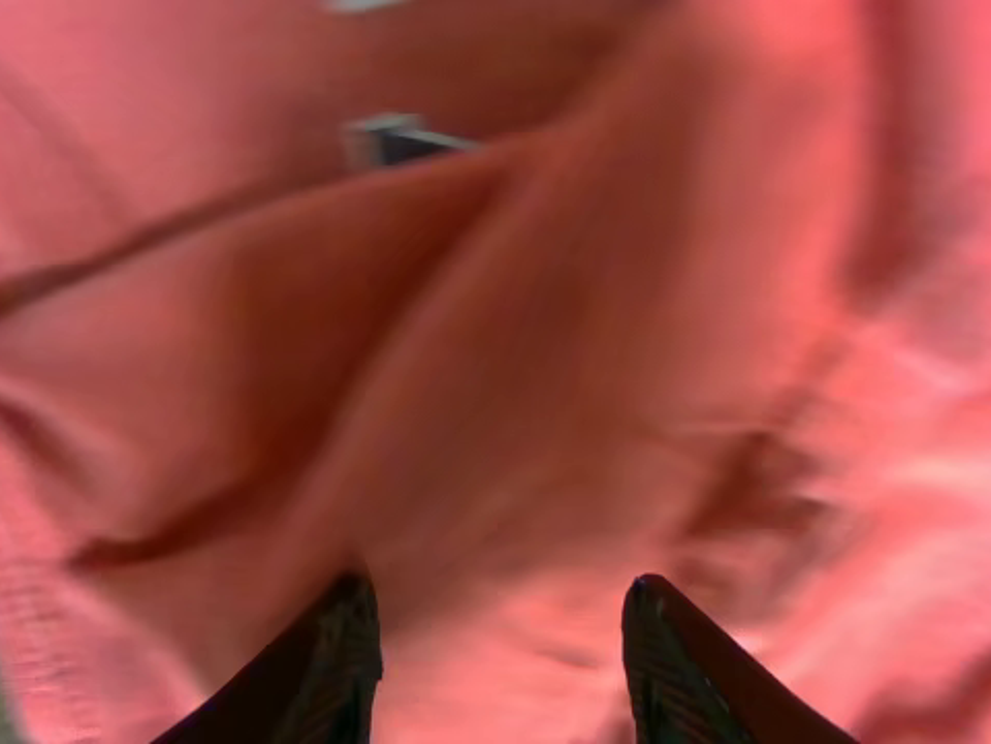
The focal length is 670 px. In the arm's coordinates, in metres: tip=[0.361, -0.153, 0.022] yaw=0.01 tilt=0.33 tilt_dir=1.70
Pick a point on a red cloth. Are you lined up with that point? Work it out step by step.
Red cloth: pixel (711, 339)
Where the gripper would land: (503, 542)
Error right in the picture ≈ 0.035 m
Error up in the picture ≈ 0.037 m
Picture right, in the arm's axes = (cos(yaw), sin(yaw)) = (cos(0.01), sin(0.01)) = (1.000, 0.010)
Picture up, in the arm's axes = (-sin(yaw), cos(yaw)) = (-0.010, 1.000)
Move = error right × picture right + error up × picture up = 0.035 × (1.000, 0.010) + 0.037 × (-0.010, 1.000) = (0.035, 0.037) m
New position = tip + move = (0.361, -0.153) + (0.035, 0.037) = (0.396, -0.116) m
Distance to move = √(0.035² + 0.037²) = 0.051 m
Lined up (within 0.02 m)? 0.051 ≥ 0.02, so no
